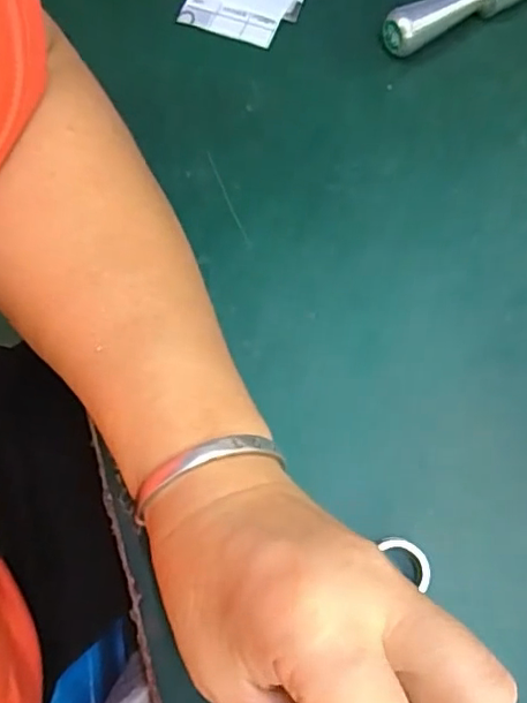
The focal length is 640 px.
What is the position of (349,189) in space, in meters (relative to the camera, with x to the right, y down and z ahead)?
(0.044, -0.081, 0.331)

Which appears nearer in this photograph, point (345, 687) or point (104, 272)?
point (345, 687)

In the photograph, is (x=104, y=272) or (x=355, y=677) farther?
(x=104, y=272)

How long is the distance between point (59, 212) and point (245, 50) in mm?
191

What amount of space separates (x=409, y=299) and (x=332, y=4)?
0.633ft

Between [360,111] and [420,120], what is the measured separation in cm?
3.2

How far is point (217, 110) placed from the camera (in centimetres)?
34.8

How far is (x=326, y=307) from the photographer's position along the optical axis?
30.4cm

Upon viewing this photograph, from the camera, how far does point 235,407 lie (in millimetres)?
227

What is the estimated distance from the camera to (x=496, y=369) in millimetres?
293

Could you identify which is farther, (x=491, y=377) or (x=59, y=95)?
(x=491, y=377)

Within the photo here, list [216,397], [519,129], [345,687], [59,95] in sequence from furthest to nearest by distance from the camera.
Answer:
1. [519,129]
2. [59,95]
3. [216,397]
4. [345,687]

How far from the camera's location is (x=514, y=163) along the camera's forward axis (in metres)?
0.339

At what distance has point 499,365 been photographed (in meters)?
0.293

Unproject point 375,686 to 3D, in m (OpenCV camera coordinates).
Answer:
(0.027, 0.080, 0.148)

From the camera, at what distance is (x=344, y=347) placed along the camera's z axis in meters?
0.296

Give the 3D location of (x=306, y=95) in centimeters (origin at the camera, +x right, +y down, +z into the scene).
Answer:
(2.3, -13.4, 35.0)

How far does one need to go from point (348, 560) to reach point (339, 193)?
211 mm

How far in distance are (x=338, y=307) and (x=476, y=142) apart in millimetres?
123

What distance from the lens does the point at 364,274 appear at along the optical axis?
0.311 meters

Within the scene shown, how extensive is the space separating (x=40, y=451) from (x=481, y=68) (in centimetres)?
33.7

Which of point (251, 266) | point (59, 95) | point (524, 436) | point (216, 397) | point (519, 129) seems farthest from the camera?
point (519, 129)

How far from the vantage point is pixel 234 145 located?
33.9cm
